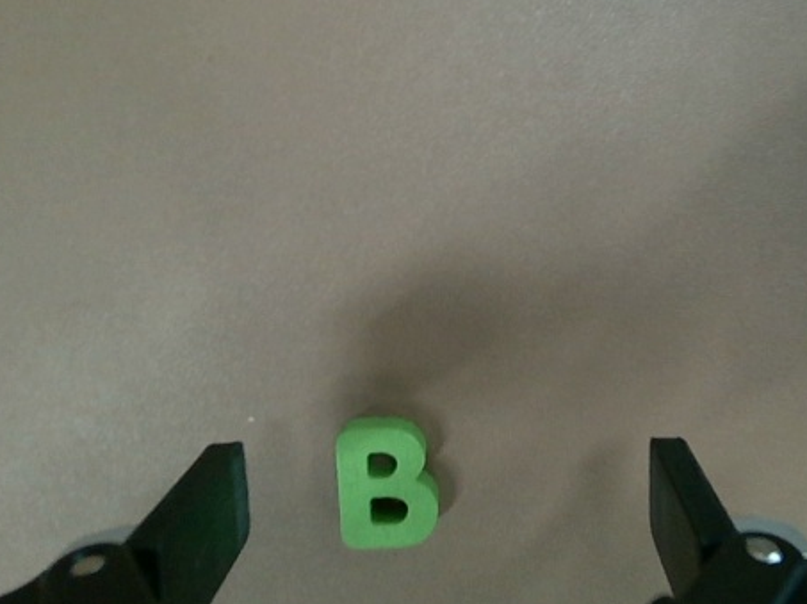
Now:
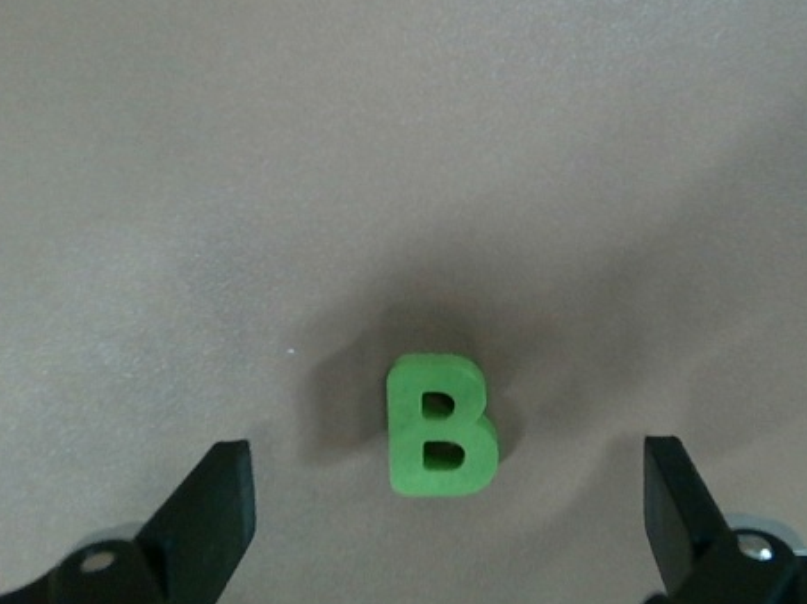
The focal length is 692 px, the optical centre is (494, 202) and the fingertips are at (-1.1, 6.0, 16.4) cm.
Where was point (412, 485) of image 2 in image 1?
[362, 539]
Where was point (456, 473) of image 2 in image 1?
[401, 525]
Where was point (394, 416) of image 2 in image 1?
[343, 476]
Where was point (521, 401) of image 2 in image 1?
[458, 457]
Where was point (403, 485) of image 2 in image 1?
[354, 540]
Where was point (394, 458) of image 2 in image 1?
[345, 515]
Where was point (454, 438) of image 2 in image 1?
[398, 494]
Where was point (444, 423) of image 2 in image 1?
[388, 480]
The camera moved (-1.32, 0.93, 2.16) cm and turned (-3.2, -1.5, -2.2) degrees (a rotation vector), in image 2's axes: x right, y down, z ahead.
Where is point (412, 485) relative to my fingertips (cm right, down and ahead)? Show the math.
Same point in image 1: (362, 539)
Lens distortion: small
Without the rotation = (362, 539) rotated by (3.2, 1.5, 2.2) degrees = (372, 486)
Shift in x = 372 - 412 = -40 px
Pixels from centre = 372 - 494 = -122 px
Depth = (focal length * move right - pixels from centre * move ahead) / shift = (692 * (-1.32) - (-122) * 2.16) / (-40) = (-913.44 - (-263.52)) / (-40) = -649.92 / (-40) = 16.2 cm
Right of the camera = (x - centre x) * depth / focal length = (412 - 494) * 16.2 / 692 = -1.9 cm
Down from the camera = (y - centre y) * depth / focal length = (485 - 202) * 16.2 / 692 = 6.6 cm
Offset = (right, down, depth) - fingertips = (-1.9, 6.6, 16.2) - (-1.1, 6.0, 16.4) = (-0.8, 0.6, -0.2) cm
Between the fingers? yes
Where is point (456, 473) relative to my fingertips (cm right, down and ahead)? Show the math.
Same point in image 1: (401, 525)
Lens distortion: small
Without the rotation = (401, 525) rotated by (3.2, 1.5, 2.2) degrees = (410, 475)
Shift in x = 410 - 456 = -46 px
Pixels from centre = 410 - 494 = -84 px
Depth = (focal length * move right - pixels from centre * move ahead) / shift = (692 * (-1.32) - (-84) * 2.16) / (-46) = (-913.44 - (-181.44)) / (-46) = -732 / (-46) = 15.9 cm
Right of the camera = (x - centre x) * depth / focal length = (456 - 494) * 15.9 / 692 = -0.9 cm
Down from the camera = (y - centre y) * depth / focal length = (473 - 202) * 15.9 / 692 = 6.2 cm
Offset = (right, down, depth) - fingertips = (-0.9, 6.2, 15.9) - (-1.1, 6.0, 16.4) = (0.2, 0.2, -0.5) cm
Between the fingers? yes
